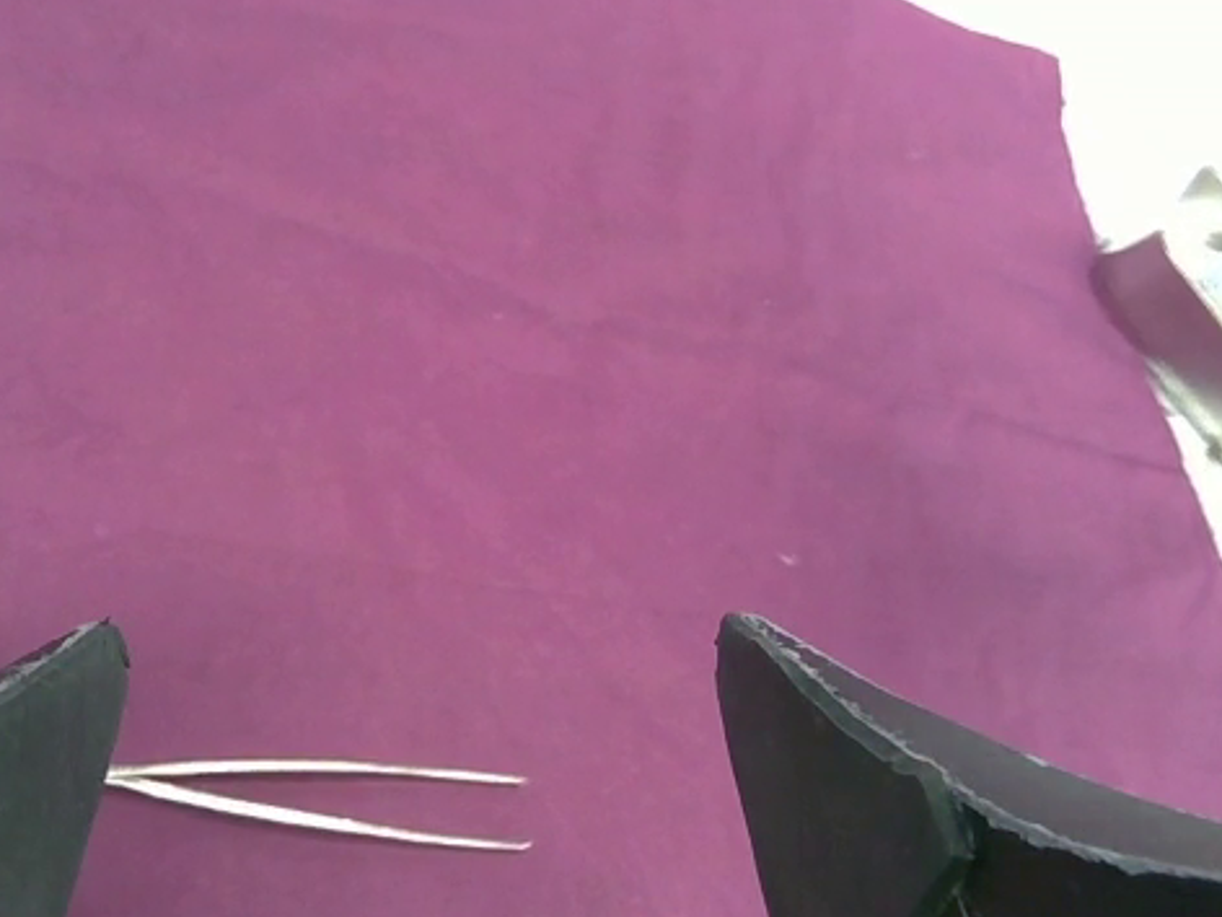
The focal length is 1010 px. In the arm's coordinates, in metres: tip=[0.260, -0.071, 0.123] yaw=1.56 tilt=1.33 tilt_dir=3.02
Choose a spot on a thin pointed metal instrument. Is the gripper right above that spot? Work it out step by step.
Thin pointed metal instrument: pixel (141, 778)
Spot straight below the gripper: (228, 765)
Gap right in the picture ≈ -0.019 m
Gap up in the picture ≈ -0.004 m
Picture right, in the arm's axes = (cos(yaw), sin(yaw)) = (cos(1.56), sin(1.56)) = (0.011, 1.000)
Picture up, in the arm's axes = (-sin(yaw), cos(yaw)) = (-1.000, 0.011)
Move = gap right * picture right + gap up * picture up = -0.019 * (0.011, 1.000) + (-0.004) * (-1.000, 0.011) = (0.004, -0.019) m
New position = tip + move = (0.260, -0.071) + (0.004, -0.019) = (0.264, -0.090) m
Distance to move = sqrt(0.004^2 + (-0.019)^2) = 0.019 m
Lined up (within 0.02 m)? 0.019 < 0.02, so yes
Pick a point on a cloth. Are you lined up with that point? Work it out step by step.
Cloth: pixel (405, 278)
Spot straight below the gripper: (228, 765)
Gap right in the picture ≈ 0.041 m
Gap up in the picture ≈ 0.158 m
Picture right, in the arm's axes = (cos(yaw), sin(yaw)) = (cos(1.56), sin(1.56)) = (0.011, 1.000)
Picture up, in the arm's axes = (-sin(yaw), cos(yaw)) = (-1.000, 0.011)
Move = gap right * picture right + gap up * picture up = 0.041 * (0.011, 1.000) + 0.158 * (-1.000, 0.011) = (-0.158, 0.043) m
New position = tip + move = (0.260, -0.071) + (-0.158, 0.043) = (0.102, -0.028) m
Distance to move = sqrt((-0.158)^2 + 0.043^2) = 0.164 m
Lined up (within 0.02 m)? 0.164 >= 0.02, so no
